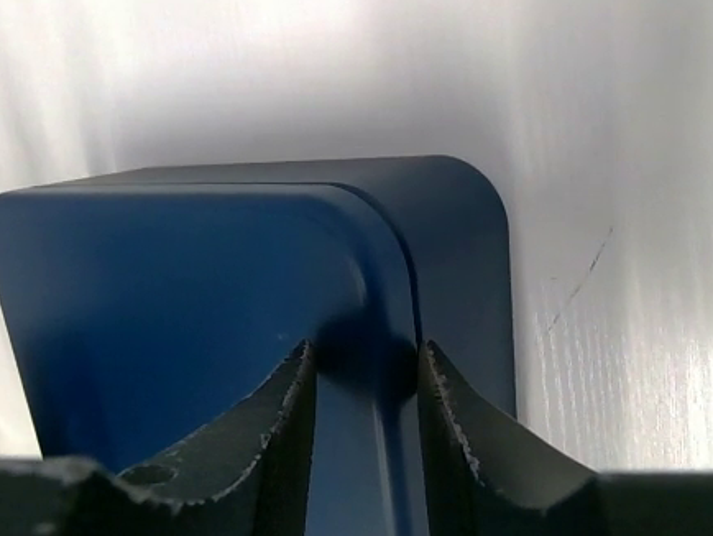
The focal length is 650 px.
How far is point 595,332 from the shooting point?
0.579 ft

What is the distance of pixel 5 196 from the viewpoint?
220 mm

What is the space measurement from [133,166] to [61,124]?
0.054 m

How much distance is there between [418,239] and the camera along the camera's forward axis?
145 millimetres

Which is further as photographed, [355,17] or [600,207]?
[355,17]

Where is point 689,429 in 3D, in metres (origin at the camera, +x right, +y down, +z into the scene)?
(0.090, 0.044, 0.168)

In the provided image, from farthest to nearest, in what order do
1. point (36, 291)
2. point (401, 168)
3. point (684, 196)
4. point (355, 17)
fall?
point (36, 291)
point (355, 17)
point (401, 168)
point (684, 196)

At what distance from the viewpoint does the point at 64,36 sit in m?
0.286

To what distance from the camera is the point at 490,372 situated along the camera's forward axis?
17.9 centimetres

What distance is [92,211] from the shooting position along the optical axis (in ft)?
0.625

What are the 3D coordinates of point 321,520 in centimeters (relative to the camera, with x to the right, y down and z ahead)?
(-0.9, 6.5, 16.4)

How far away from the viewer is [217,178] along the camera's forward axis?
0.604 feet

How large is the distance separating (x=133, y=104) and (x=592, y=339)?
0.666 feet

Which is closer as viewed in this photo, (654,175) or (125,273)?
(654,175)

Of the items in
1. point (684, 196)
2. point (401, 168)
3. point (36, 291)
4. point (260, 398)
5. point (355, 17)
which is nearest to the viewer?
point (260, 398)

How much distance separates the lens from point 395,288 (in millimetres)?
139

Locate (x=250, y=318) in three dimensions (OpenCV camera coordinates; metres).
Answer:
(-0.026, 0.013, 0.161)

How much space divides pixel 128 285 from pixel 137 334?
1.6 cm

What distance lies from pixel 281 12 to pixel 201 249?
9.1cm

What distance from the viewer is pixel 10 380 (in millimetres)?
422

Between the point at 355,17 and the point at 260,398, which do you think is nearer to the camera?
the point at 260,398

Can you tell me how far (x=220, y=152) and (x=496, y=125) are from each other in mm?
113

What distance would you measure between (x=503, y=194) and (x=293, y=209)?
0.222 feet
